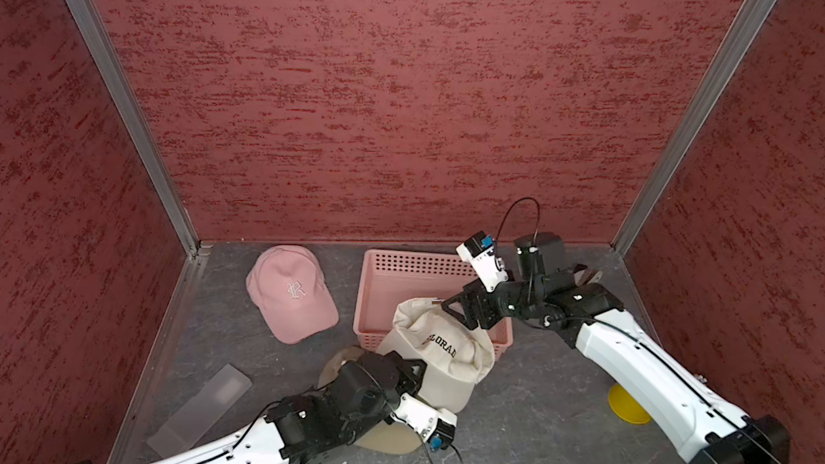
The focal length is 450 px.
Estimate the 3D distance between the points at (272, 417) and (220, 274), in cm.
73.0
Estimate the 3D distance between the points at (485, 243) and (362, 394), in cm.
31.8
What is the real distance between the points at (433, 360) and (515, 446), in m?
0.298
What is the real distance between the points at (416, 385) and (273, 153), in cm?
68.8
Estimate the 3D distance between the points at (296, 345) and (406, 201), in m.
0.460
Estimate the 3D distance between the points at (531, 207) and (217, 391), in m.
0.889
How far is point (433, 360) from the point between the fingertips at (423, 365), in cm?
2.0
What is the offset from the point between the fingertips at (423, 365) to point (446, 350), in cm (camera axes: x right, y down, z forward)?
4.2, -2.1, 2.6
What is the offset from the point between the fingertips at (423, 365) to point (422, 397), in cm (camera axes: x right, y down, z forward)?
-0.5, 3.9, -5.1
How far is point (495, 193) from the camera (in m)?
1.138
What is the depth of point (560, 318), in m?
0.578
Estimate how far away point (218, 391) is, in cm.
96.0
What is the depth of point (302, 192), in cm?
113.8
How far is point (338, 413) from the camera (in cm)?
54.8
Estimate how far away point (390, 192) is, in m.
1.136
